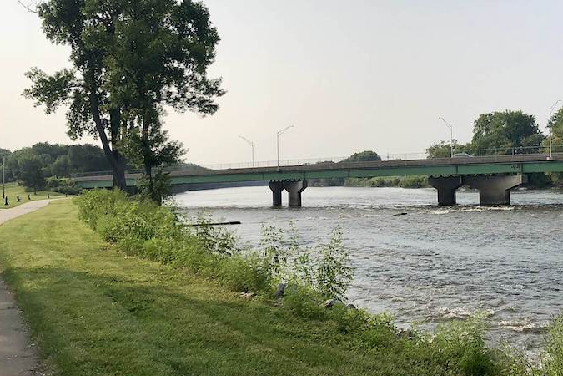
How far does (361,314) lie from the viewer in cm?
1075

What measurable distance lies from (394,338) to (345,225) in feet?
111

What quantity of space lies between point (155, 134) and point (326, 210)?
3025cm

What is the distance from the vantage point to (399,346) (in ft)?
29.4

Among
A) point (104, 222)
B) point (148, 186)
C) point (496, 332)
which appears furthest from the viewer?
point (148, 186)

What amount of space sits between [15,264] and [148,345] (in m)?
8.63

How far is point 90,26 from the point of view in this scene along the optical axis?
4050 centimetres

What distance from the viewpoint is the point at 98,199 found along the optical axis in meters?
31.8

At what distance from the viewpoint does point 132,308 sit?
1008 cm

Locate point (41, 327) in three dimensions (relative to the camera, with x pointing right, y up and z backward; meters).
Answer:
(-3.73, -2.17, -8.85)

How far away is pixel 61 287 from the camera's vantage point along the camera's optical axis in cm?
1162

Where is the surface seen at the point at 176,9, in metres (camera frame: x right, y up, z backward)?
(-7.75, 13.15, -41.55)

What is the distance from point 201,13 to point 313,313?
3751 centimetres

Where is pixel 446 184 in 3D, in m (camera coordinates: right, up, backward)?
(21.38, 0.48, -71.85)

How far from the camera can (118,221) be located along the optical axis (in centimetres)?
2093

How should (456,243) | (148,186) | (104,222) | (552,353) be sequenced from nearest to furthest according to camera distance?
1. (552,353)
2. (104,222)
3. (456,243)
4. (148,186)

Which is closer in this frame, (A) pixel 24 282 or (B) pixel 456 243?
(A) pixel 24 282

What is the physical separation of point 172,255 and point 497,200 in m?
61.4

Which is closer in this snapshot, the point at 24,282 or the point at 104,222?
the point at 24,282

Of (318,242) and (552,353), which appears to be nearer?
(552,353)

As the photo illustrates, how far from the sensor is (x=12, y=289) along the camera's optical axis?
39.5 feet

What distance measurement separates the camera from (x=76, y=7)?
141 feet

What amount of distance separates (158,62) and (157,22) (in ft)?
12.5
